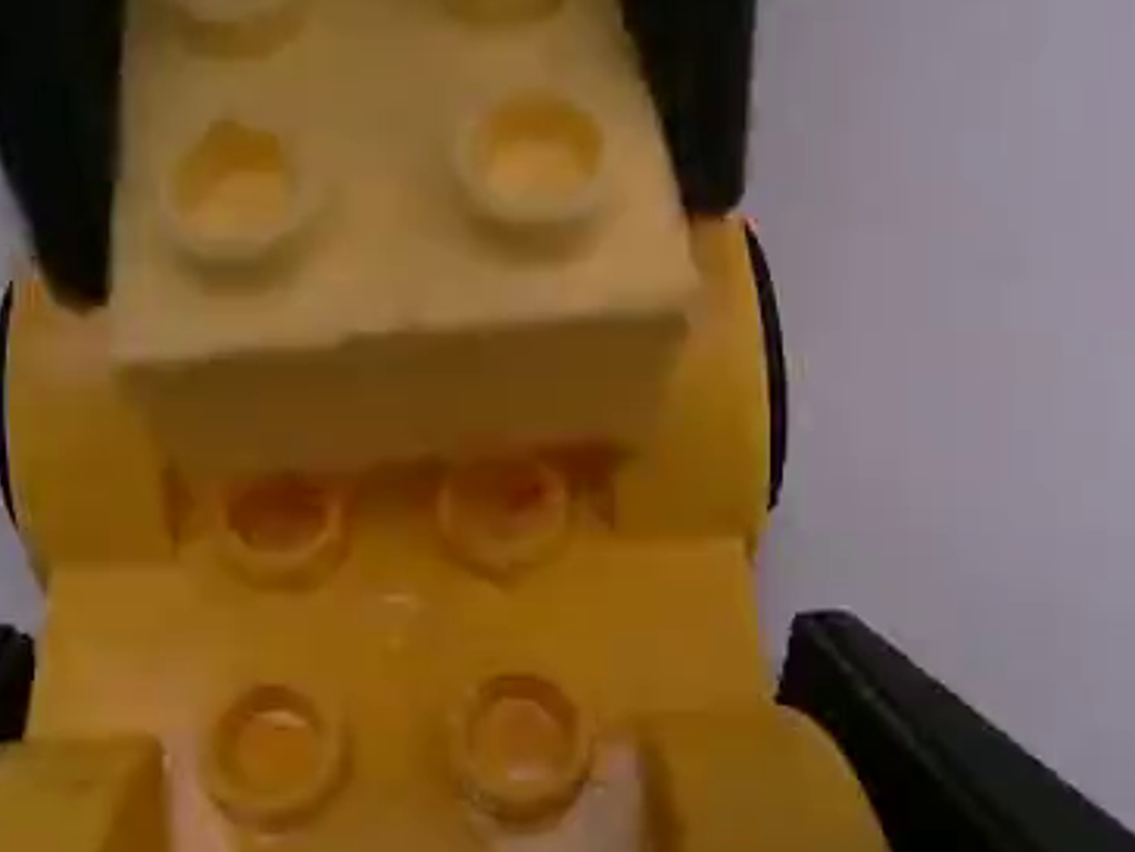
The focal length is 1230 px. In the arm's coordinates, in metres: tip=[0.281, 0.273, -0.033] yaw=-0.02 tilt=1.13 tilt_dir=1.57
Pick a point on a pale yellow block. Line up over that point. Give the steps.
Pale yellow block: at (403, 332)
Going straight down, the gripper lands at: (421, 694)
Error right in the image ≈ 0.001 m
Error up in the image ≈ 0.007 m
Image right, in the arm's axes = (cos(yaw), sin(yaw)) = (cos(-0.02), sin(-0.02)) = (1.000, -0.020)
Image up, in the arm's axes = (-sin(yaw), cos(yaw)) = (0.020, 1.000)
Move = error right × image right + error up × image up = 0.001 × (1.000, -0.020) + 0.007 × (0.020, 1.000) = (0.001, 0.007) m
New position = tip + move = (0.281, 0.273) + (0.001, 0.007) = (0.282, 0.280) m
Distance to move = √(0.001² + 0.007²) = 0.007 m
Lined up before the move (within 0.02 m)? 0.007 < 0.02, so yes
